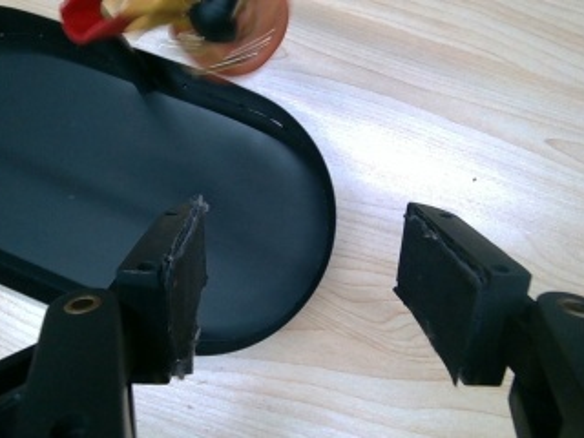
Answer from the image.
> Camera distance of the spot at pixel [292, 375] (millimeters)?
237mm or so.
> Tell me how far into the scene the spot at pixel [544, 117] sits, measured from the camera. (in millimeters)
Estimated at 255mm.
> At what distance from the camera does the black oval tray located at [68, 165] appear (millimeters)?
Close to 248mm.
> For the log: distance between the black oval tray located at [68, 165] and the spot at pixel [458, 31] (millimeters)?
They're about 267mm apart.
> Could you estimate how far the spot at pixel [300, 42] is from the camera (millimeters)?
260mm.
